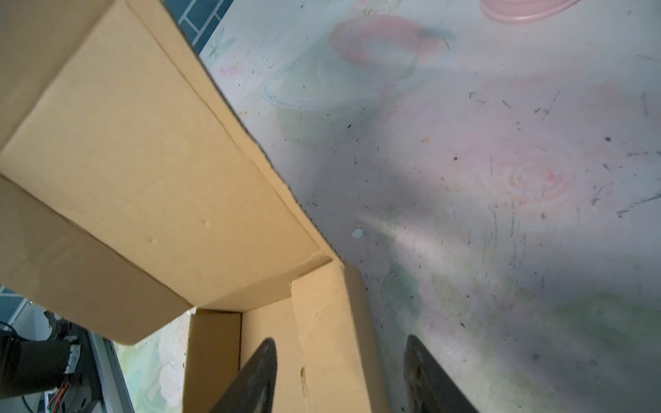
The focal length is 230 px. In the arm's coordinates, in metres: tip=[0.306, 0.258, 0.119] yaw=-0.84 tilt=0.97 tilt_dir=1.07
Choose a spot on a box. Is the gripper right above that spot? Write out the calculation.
Box: at (155, 221)
Where the gripper would land: (393, 338)
Error right in the image: about -0.115 m
Error up in the image: about 0.066 m
Image right, in the arm's axes = (cos(yaw), sin(yaw)) = (cos(-0.84), sin(-0.84)) = (0.667, -0.745)
Image up, in the arm's axes = (-sin(yaw), cos(yaw)) = (0.745, 0.667)
Move = error right * image right + error up * image up = -0.115 * (0.667, -0.745) + 0.066 * (0.745, 0.667) = (-0.028, 0.130) m
Target = tip + move = (0.306, 0.258) + (-0.028, 0.130) = (0.278, 0.388) m
Distance to move = sqrt((-0.028)^2 + 0.130^2) = 0.133 m
Lined up (within 0.02 m)? 0.133 >= 0.02, so no
